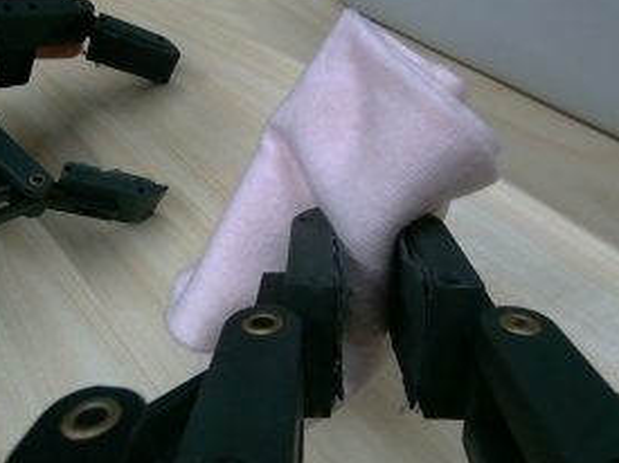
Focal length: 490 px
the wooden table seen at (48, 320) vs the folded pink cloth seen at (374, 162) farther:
The wooden table
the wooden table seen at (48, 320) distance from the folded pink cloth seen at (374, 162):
17 centimetres
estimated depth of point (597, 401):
5 centimetres
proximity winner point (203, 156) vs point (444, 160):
Point (444, 160)
